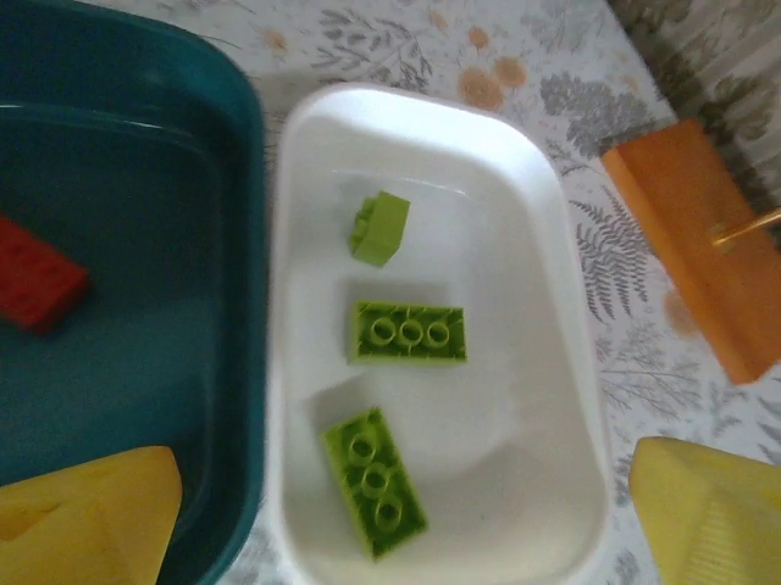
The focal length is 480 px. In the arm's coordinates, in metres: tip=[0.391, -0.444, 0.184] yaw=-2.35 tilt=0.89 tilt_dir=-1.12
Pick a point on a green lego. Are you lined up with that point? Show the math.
Green lego: at (367, 466)
Going straight down, the gripper lands at: (280, 475)
Gap right in the image: about 0.039 m
Gap up in the image: about 0.005 m
Image right, in the arm's axes = (cos(yaw), sin(yaw)) = (cos(-2.35), sin(-2.35)) = (-0.703, -0.711)
Image up, in the arm's axes = (-sin(yaw), cos(yaw)) = (0.711, -0.703)
Move = gap right * image right + gap up * image up = 0.039 * (-0.703, -0.711) + 0.005 * (0.711, -0.703) = (-0.024, -0.031) m
Target = tip + move = (0.391, -0.444) + (-0.024, -0.031) = (0.367, -0.475) m
Distance to move = sqrt((-0.024)^2 + (-0.031)^2) = 0.039 m
Lined up (within 0.02 m)? 0.039 >= 0.02, so no
